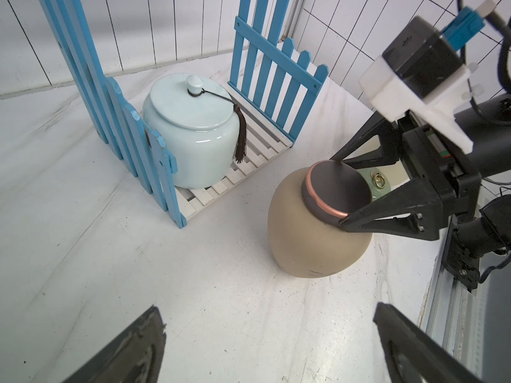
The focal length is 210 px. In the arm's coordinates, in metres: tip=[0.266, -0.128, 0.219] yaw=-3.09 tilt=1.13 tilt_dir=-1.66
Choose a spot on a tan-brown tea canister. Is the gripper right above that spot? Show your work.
Tan-brown tea canister: at (313, 238)
Going straight down, the gripper lands at: (215, 344)
Gap right in the picture ≈ 0.070 m
Gap up in the picture ≈ 0.075 m
Picture right, in the arm's axes = (cos(yaw), sin(yaw)) = (cos(-3.09), sin(-3.09)) = (-0.999, -0.052)
Picture up, in the arm's axes = (-sin(yaw), cos(yaw)) = (0.052, -0.999)
Move = gap right × picture right + gap up × picture up = 0.070 × (-0.999, -0.052) + 0.075 × (0.052, -0.999) = (-0.066, -0.079) m
Target = tip + move = (0.266, -0.128) + (-0.066, -0.079) = (0.200, -0.207) m
Length of the move = √((-0.066)² + (-0.079)²) = 0.103 m
Lined up (within 0.02 m)? 0.103 ≥ 0.02, so no
